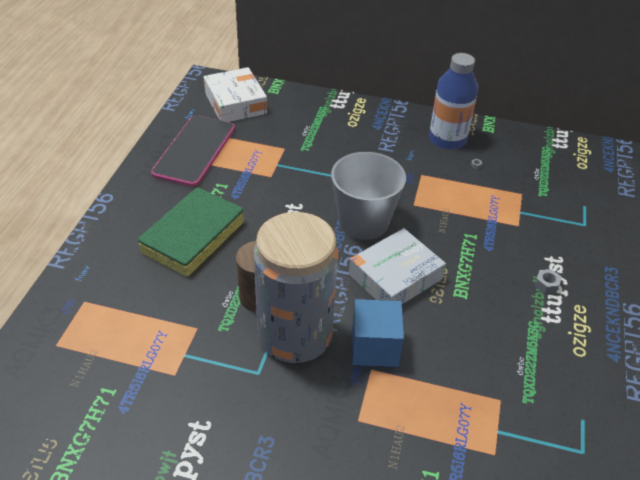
Operator: Report the depth value at the nut at (546,285). Tell me briefly.
Robot: Roughly 84.0 cm.
Operator: How far is it from the jar at (295,286) over to the nut at (546,285)? Tell me briefly.
Robot: Just about 32.9 cm.
Operator: is the box at (235,95) nearer to camera compared to the jar at (295,286)
(Y/N)
Robot: N.
Operator: How far into the scene is the point at (452,123), counting from the camera? Answer in a sentence.
Robot: Its depth is about 100.4 cm.
Operator: Let me know the depth of the point at (389,305). Tell me briefly.
Robot: 76.5 cm, roughly.
